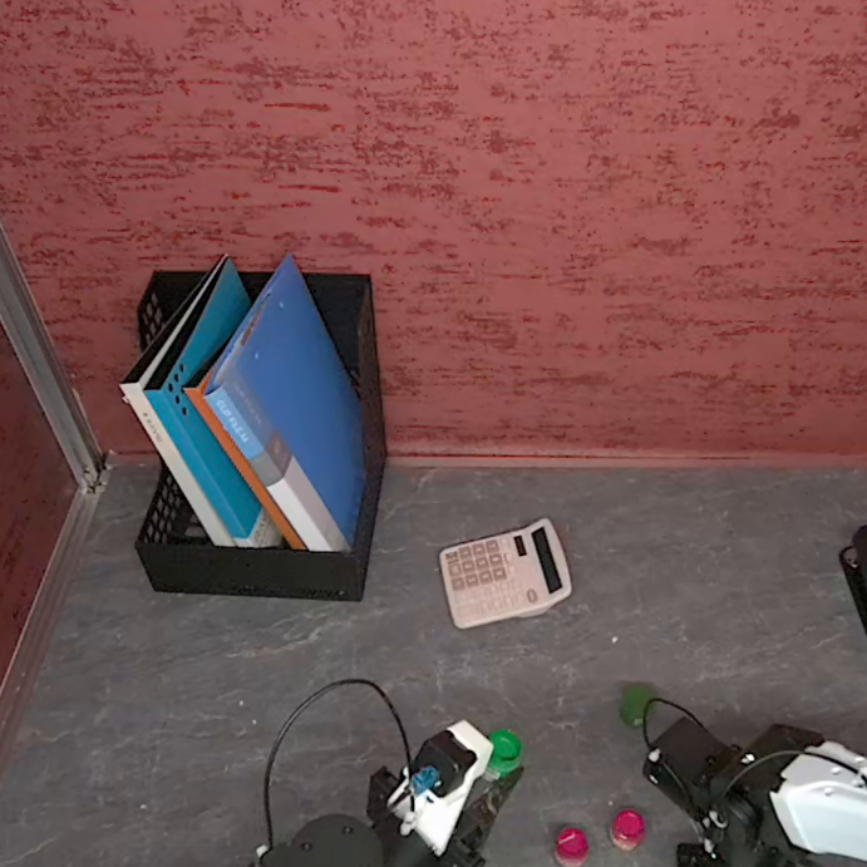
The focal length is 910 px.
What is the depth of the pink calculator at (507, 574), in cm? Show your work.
Actual size ≈ 15.2 cm
Endpoints: (445, 590), (569, 559)
Size in the image = √((569 - 445)² + (590 - 559)²) = 128 px
Distance = focal length × actual size / size in the image = 910 × 15.2 / 128 = 108.1 cm
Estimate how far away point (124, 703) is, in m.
0.999
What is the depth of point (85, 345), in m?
1.123
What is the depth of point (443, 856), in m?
0.646
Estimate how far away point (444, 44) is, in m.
0.849
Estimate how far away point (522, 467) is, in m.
1.231
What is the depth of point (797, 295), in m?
1.058
